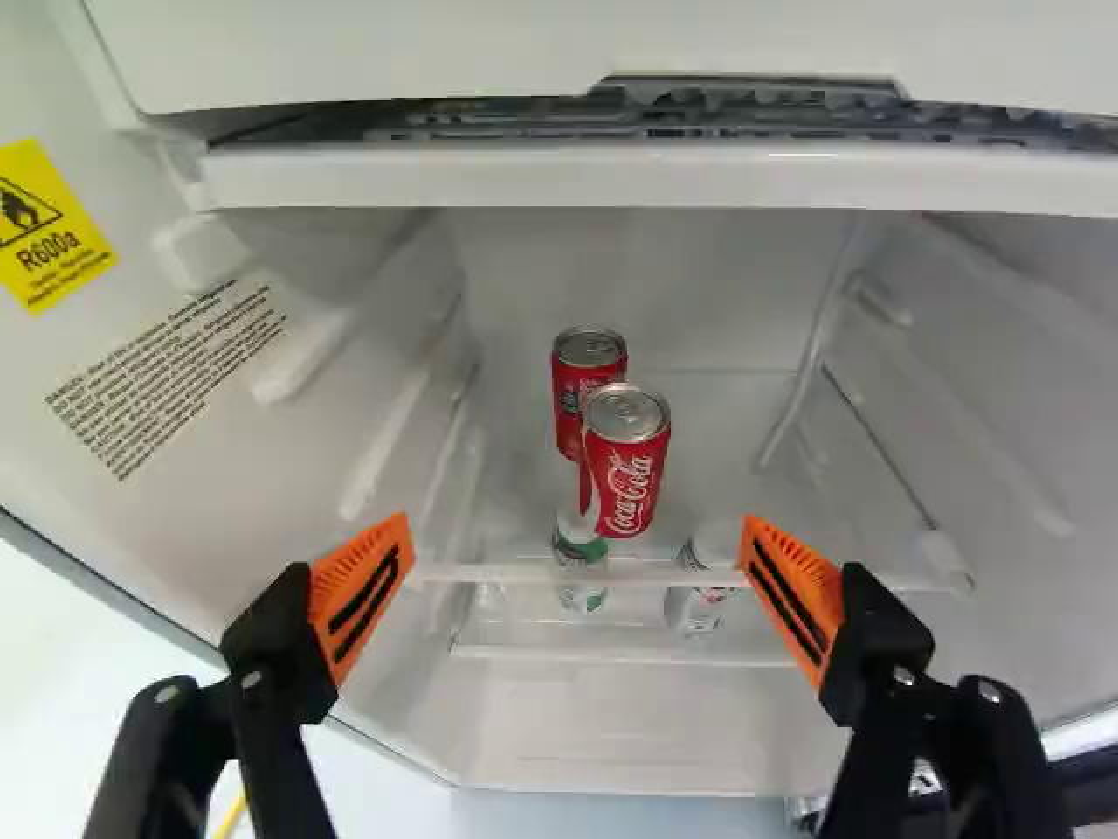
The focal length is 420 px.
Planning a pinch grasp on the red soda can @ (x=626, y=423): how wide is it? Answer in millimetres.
50mm.

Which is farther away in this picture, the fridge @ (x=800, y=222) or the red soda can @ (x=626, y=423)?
The fridge.

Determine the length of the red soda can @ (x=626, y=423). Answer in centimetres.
11.0cm.

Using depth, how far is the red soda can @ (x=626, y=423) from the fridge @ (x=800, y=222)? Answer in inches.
11.1in.

